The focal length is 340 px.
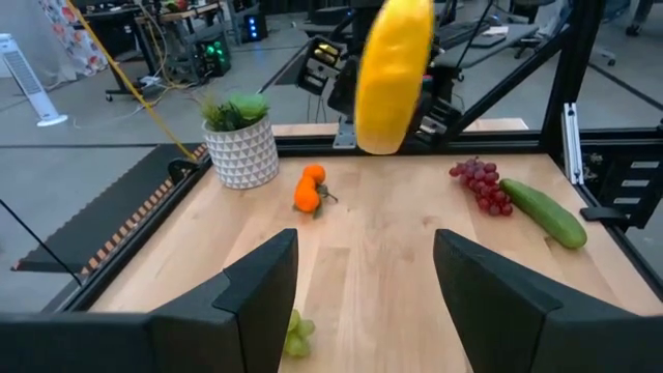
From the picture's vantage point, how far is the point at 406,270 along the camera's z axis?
46.4 cm

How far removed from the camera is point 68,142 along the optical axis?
3313 millimetres

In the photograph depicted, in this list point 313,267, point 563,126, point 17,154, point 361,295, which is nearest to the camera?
point 361,295

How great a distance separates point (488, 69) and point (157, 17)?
4.136 meters

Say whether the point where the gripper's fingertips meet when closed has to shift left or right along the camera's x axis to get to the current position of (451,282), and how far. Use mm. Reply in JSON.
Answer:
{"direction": "right", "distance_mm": 22}

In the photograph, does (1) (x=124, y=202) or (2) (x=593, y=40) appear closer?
(2) (x=593, y=40)

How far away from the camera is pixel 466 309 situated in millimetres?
85

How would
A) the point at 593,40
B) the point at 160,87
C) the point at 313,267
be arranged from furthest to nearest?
the point at 160,87 > the point at 593,40 > the point at 313,267

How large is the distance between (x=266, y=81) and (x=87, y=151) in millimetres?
2119

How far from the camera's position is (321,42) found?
34.3 cm

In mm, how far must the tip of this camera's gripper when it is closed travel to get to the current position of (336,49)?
288

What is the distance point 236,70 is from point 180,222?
4.751 metres

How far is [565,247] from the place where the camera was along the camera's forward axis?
468 mm

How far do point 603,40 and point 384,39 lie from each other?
590.8cm

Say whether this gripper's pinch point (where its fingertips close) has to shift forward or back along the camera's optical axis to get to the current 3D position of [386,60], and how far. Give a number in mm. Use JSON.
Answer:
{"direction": "forward", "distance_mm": 61}

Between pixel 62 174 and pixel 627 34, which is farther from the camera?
pixel 627 34

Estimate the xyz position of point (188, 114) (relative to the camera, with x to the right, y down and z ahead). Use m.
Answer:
(-1.593, -0.821, 3.644)

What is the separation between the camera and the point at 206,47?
460.8 centimetres

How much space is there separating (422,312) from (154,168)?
2.738 m

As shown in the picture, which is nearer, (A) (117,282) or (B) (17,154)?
(A) (117,282)

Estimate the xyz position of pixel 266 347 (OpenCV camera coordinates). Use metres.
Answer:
(-0.015, 0.036, 0.075)

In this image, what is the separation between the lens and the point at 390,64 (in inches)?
6.74

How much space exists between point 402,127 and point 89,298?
1.645 feet

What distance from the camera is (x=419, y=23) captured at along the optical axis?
0.166 m

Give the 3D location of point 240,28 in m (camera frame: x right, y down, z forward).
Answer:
(-1.570, -2.716, 5.616)

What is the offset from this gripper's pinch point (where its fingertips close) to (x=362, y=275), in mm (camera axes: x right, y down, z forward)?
(29, 99, 357)

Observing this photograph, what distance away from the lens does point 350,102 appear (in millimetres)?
348
